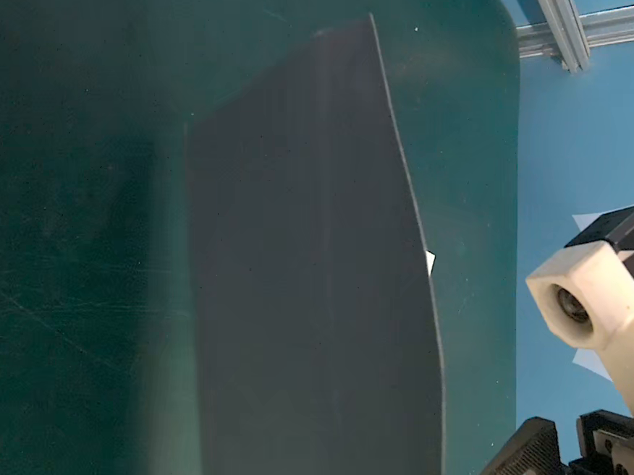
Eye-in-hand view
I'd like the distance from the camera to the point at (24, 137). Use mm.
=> 187 millimeters.
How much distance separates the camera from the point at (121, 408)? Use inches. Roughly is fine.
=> Maybe 8 inches.
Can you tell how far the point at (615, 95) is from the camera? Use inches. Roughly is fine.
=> About 24 inches.
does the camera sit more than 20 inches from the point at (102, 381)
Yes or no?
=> No.
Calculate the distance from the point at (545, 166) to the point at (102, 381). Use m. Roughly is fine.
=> approx 0.64 meters
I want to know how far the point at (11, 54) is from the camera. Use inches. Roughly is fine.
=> Looks like 7 inches.
